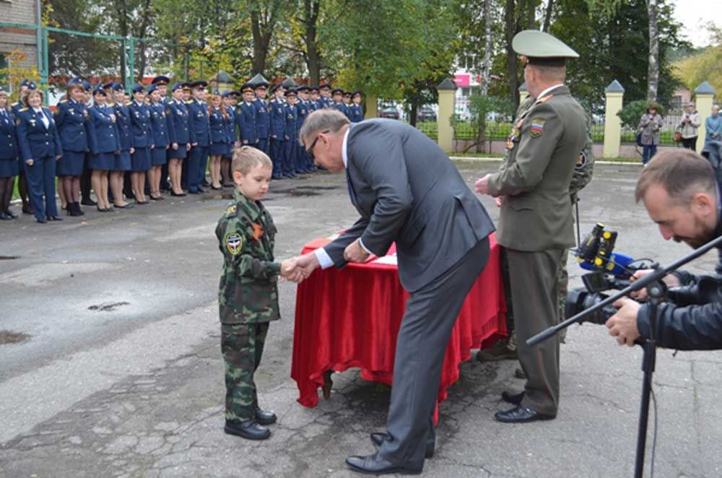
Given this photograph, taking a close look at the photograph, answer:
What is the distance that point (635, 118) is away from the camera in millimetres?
25969

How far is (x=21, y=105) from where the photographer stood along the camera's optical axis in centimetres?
1196

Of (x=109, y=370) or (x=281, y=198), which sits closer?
(x=109, y=370)

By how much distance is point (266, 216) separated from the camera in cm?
421

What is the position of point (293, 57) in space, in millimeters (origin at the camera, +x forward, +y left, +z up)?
(30922, 2663, 7163)

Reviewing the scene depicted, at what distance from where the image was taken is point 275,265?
404 centimetres

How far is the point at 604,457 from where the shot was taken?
4.04 meters

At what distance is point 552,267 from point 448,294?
1064mm

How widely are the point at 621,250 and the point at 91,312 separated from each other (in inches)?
256

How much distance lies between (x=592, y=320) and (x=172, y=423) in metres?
2.58

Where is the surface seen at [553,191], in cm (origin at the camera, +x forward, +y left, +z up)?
(443, -109, 27)

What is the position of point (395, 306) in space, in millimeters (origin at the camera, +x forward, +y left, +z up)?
(4301, -188, -370)

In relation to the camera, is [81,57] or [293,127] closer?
[293,127]

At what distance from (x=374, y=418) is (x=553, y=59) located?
89.4 inches

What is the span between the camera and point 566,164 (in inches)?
174

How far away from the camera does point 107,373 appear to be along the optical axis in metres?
5.30

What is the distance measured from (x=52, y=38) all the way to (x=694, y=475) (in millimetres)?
19872

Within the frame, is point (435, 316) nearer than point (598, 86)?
Yes

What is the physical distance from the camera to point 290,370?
17.1 ft

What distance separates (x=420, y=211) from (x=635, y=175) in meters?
18.1

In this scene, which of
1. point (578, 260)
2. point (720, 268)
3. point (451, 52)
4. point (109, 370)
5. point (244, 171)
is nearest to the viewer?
point (720, 268)

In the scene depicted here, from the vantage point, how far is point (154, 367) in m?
5.43

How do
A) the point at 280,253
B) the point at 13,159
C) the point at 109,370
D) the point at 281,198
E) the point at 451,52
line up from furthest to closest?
the point at 451,52, the point at 281,198, the point at 13,159, the point at 280,253, the point at 109,370
